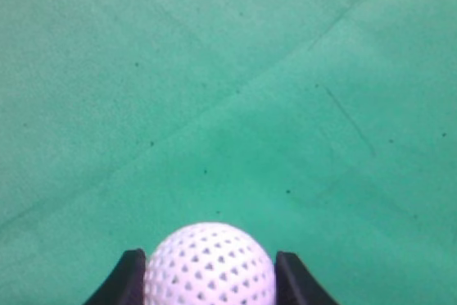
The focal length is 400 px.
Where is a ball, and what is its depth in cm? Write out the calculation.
Location: (210, 295)
Opposite edges: (144, 295), (275, 295)
Apparent size = 275 - 144 = 131 px
Actual size: about 3.4 cm
Depth = focal length * actual size / apparent size = 400 * 3.4 / 131 = 10.4 cm
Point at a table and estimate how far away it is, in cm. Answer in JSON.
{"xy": [190, 94], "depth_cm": 14.3}
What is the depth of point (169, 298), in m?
0.099
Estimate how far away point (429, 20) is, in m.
0.152
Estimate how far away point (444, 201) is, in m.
0.149
